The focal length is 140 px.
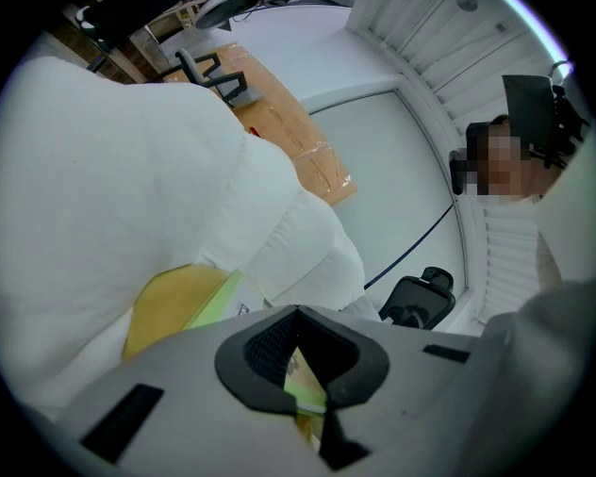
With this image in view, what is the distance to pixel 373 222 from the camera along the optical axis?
4.152 feet

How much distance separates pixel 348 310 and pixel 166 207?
49.5cm

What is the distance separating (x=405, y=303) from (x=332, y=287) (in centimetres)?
86.1

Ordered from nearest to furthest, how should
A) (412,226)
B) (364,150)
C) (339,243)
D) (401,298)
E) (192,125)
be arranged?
(192,125) < (339,243) < (401,298) < (364,150) < (412,226)

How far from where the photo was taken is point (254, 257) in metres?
0.33

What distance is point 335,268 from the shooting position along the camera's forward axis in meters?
0.43

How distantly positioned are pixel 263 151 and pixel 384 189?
1.37 metres

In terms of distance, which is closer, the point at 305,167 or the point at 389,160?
the point at 305,167

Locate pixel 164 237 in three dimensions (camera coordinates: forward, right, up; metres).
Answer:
(0.131, -0.158, 0.001)

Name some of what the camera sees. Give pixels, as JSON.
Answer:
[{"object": "book", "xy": [228, 302]}]

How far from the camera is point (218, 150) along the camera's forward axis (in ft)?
0.57

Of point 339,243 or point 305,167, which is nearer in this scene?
point 339,243

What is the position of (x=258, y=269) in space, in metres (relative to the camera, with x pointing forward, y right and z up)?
(0.335, -0.095, -0.075)

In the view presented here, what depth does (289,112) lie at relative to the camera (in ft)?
2.72

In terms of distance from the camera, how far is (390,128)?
1.18m

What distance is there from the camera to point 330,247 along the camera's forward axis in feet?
1.47

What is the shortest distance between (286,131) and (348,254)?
3.035 ft

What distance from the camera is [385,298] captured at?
1.36m
